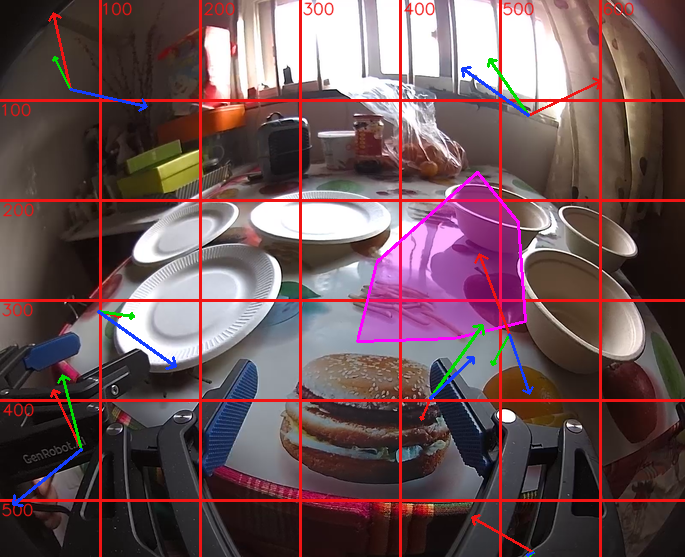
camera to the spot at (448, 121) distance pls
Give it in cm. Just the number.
61.7
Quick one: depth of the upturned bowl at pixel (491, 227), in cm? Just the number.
22.0
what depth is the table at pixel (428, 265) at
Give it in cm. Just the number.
24.7
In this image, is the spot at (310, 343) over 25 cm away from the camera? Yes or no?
No
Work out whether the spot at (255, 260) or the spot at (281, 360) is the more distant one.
spot at (255, 260)
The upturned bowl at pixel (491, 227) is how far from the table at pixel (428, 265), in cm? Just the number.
7.5
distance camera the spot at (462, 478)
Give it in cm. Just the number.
9.8
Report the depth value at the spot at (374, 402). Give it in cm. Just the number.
14.0
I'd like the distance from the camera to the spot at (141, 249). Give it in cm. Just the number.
30.3
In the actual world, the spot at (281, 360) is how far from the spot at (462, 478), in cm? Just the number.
13.3
